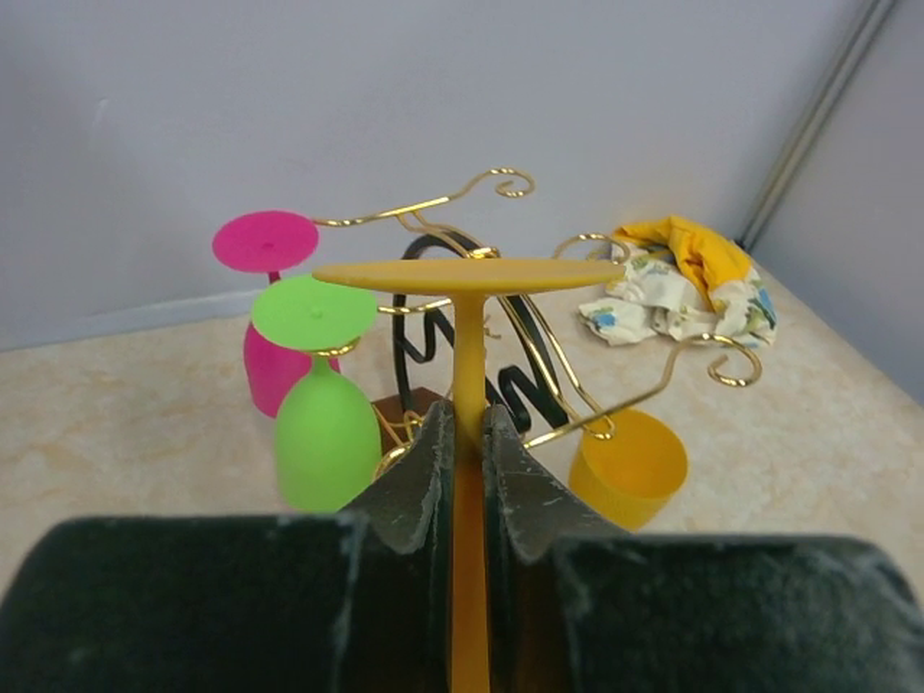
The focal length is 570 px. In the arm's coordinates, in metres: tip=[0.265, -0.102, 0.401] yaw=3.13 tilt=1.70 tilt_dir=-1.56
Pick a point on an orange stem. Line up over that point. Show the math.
Orange stem: at (468, 361)
Where the gripper would land: (472, 419)
Offset right in the picture ≈ -0.003 m
Offset up in the picture ≈ 0.000 m
Picture right, in the arm's axes = (cos(yaw), sin(yaw)) = (cos(3.13), sin(3.13)) = (-1.000, 0.012)
Picture up, in the arm's axes = (-sin(yaw), cos(yaw)) = (-0.012, -1.000)
Move = offset right × picture right + offset up × picture up = -0.003 × (-1.000, 0.012) + 0.000 × (-0.012, -1.000) = (0.003, 0.000) m
Target = tip + move = (0.265, -0.102) + (0.003, 0.000) = (0.268, -0.102) m
Distance to move = √(0.003² + 0.000²) = 0.003 m
Lined up to begin with (within 0.02 m)? 0.003 < 0.02, so yes
